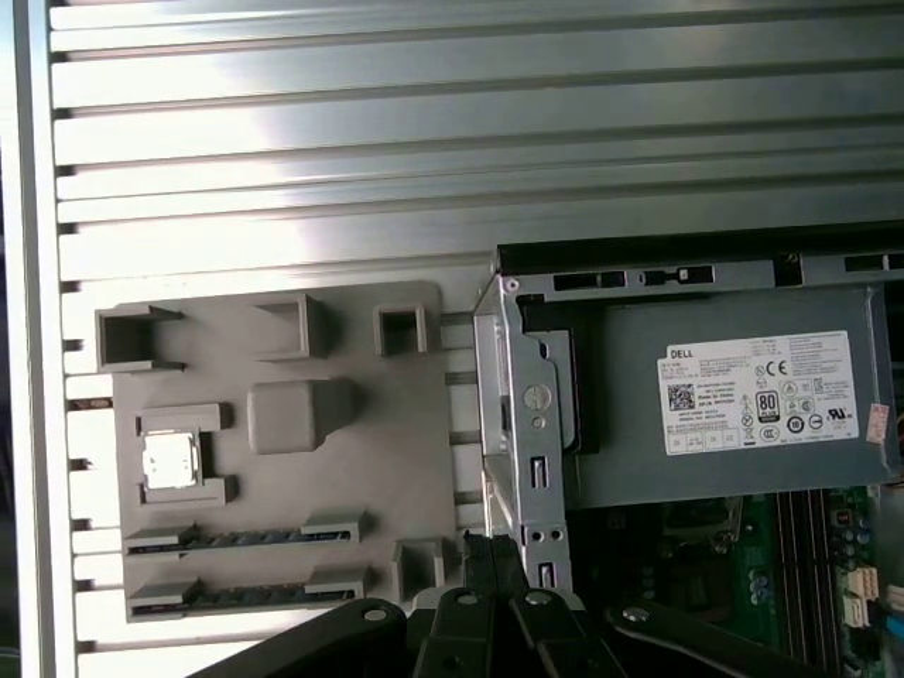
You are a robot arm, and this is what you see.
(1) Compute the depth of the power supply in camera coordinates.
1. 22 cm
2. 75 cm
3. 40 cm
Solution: 1
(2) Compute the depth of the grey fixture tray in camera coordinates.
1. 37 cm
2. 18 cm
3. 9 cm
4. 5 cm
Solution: 1
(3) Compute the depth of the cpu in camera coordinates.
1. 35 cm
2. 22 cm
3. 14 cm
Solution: 1
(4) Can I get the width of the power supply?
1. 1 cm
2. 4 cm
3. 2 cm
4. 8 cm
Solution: 4
